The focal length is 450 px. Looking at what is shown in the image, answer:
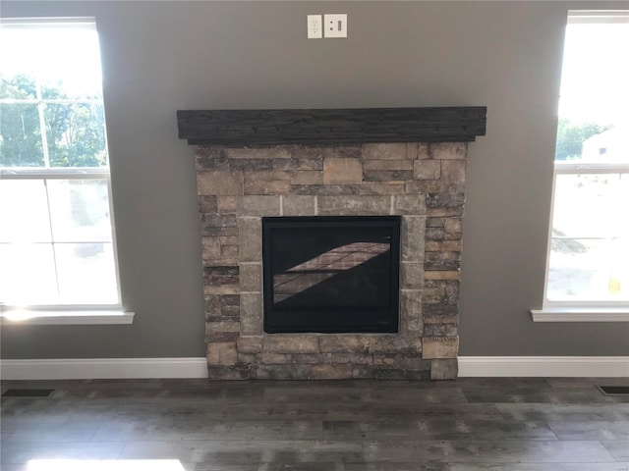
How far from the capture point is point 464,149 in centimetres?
250

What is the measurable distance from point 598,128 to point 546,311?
1115 millimetres

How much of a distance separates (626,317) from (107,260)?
3160 millimetres

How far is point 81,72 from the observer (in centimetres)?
260

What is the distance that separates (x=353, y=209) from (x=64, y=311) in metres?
1.88

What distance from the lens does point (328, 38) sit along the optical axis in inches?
96.5

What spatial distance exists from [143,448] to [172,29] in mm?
2160

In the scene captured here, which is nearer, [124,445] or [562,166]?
[124,445]

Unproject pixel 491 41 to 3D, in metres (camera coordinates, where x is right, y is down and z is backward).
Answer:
(0.96, -1.06, -2.45)

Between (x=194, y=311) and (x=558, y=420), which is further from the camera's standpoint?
(x=194, y=311)

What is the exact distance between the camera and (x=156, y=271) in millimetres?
2713

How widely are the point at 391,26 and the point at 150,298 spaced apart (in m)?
2.09

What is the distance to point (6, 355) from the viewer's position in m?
2.81

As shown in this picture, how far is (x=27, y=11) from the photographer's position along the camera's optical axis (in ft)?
8.06

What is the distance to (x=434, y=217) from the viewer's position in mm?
2578

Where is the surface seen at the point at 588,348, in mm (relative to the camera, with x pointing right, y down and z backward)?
(1678, 696, -2766)

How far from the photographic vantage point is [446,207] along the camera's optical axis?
8.41ft

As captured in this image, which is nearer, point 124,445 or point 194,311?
point 124,445

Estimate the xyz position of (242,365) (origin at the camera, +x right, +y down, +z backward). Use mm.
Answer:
(-435, 784, -2717)

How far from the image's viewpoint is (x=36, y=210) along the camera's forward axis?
8.90ft

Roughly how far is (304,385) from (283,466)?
2.26 feet
